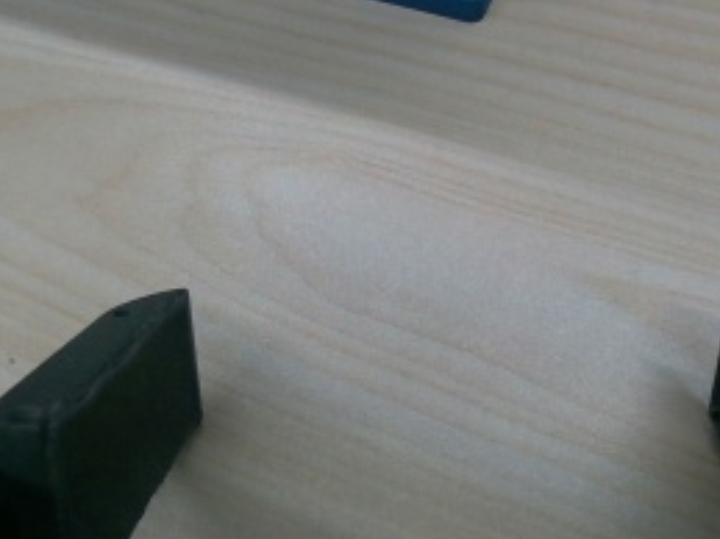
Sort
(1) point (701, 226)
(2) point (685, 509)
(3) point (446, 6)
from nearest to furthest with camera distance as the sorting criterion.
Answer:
(2) point (685, 509) < (1) point (701, 226) < (3) point (446, 6)

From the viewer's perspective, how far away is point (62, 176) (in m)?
0.135

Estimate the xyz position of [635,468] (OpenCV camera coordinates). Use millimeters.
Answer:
(46, 33, 96)

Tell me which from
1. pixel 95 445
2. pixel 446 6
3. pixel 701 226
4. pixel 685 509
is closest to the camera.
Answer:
pixel 95 445

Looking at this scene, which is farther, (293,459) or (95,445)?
(293,459)

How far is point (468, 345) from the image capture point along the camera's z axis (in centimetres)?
10.9

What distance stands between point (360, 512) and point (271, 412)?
2.3 cm

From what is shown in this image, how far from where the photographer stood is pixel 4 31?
16.0 centimetres

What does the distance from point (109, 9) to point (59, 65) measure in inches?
0.86

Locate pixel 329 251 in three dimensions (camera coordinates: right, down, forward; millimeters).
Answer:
(-6, -4, 121)

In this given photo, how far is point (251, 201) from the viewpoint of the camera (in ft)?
0.421

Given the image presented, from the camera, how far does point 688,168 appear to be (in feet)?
0.414

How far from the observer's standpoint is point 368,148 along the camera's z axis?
0.134m

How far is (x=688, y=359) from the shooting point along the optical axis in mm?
105

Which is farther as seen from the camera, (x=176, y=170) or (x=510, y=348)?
(x=176, y=170)

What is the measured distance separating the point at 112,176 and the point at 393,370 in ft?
0.247

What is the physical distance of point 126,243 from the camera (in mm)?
125

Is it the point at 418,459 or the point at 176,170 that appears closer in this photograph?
the point at 418,459

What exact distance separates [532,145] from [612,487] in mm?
73

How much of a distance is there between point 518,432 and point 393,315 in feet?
0.101

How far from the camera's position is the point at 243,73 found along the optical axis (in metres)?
0.147

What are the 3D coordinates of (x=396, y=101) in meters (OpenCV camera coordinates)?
(0.009, -0.039, 0.140)
